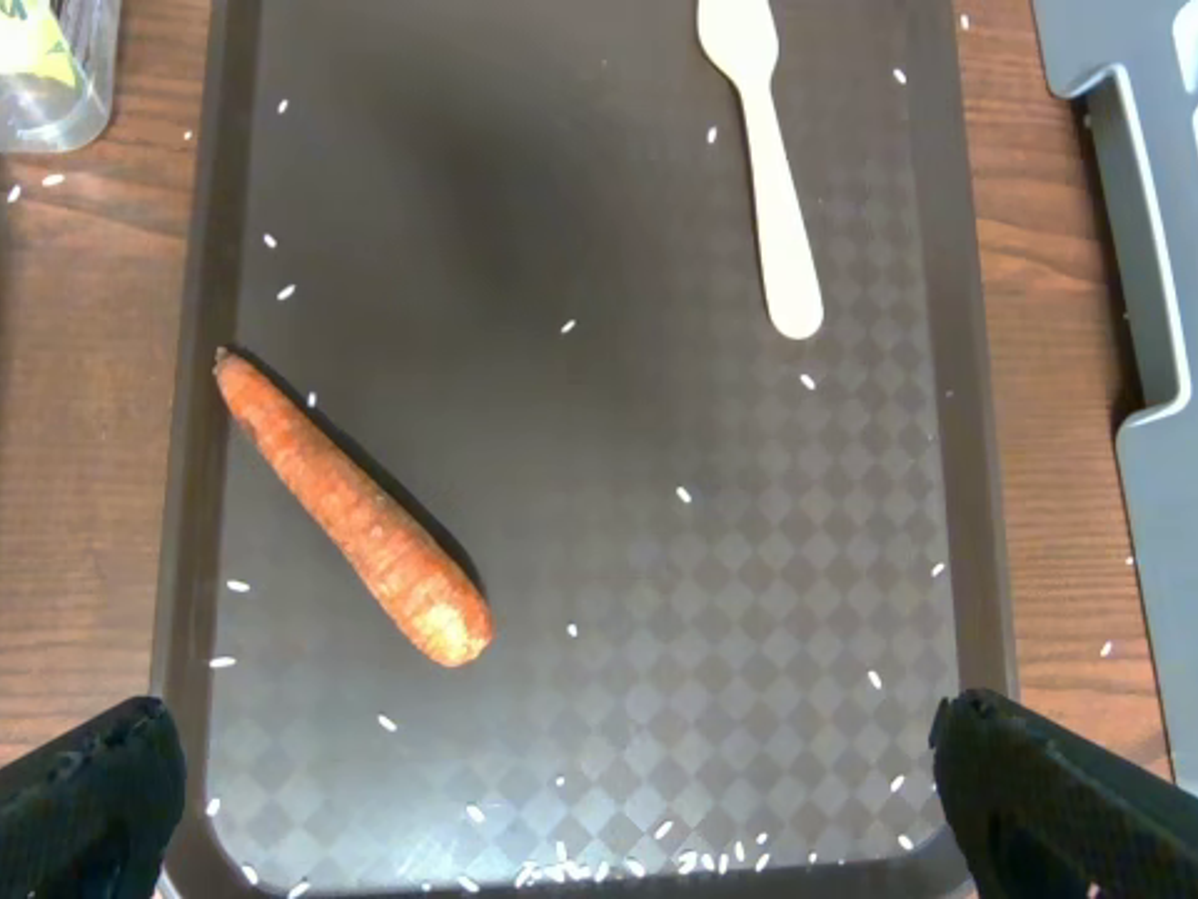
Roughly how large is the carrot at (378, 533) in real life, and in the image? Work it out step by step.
Actual size ≈ 12.8 cm
Edge pixels: (236, 355), (476, 656)
Size in the image = sqrt((476 - 236)^2 + (656 - 355)^2) = 385 px
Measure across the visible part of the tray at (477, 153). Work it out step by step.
Actual size ≈ 31.0 cm
Edge pixels: (175, 448), (989, 448)
Size in the image = 989 - 175 = 814 px
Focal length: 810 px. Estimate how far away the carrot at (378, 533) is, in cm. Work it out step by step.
Distance = focal length * actual size / size in the image = 810 * 12.8 / 385 = 26.9 cm
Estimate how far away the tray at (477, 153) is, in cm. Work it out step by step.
Distance = focal length * actual size / size in the image = 810 * 31.0 / 814 = 30.8 cm
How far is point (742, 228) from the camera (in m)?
0.325
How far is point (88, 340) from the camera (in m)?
0.274
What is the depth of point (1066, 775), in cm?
7.1
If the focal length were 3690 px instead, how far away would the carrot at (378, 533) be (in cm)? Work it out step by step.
Distance = focal length * actual size / size in the image = 3690 * 12.8 / 385 = 122.7 cm
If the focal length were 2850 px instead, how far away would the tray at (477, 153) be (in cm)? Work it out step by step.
Distance = focal length * actual size / size in the image = 2850 * 31.0 / 814 = 108.5 cm
